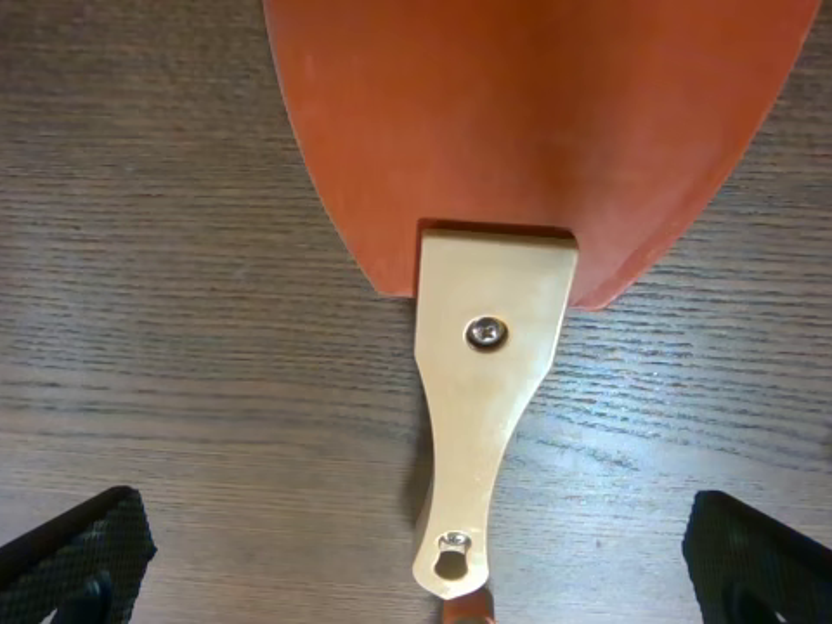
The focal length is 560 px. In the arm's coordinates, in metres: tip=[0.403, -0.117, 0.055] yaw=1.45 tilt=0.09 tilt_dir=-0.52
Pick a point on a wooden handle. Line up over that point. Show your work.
Wooden handle: pixel (494, 276)
Where the gripper would land: (418, 356)
Error right in the image ≈ 0.017 m
Error up in the image ≈ 0.022 m
Image right, in the arm's axes = (cos(yaw), sin(yaw)) = (cos(1.45), sin(1.45)) = (0.121, 0.993)
Image up, in the arm's axes = (-sin(yaw), cos(yaw)) = (-0.993, 0.121)
Move = error right × image right + error up × image up = 0.017 × (0.121, 0.993) + 0.022 × (-0.993, 0.121) = (-0.020, 0.020) m
Target = tip + move = (0.403, -0.117) + (-0.020, 0.020) = (0.383, -0.097) m
Length of the move = √((-0.020)² + 0.020²) = 0.028 m
Lined up before the move (within 0.02 m)? 0.028 ≥ 0.02, so no
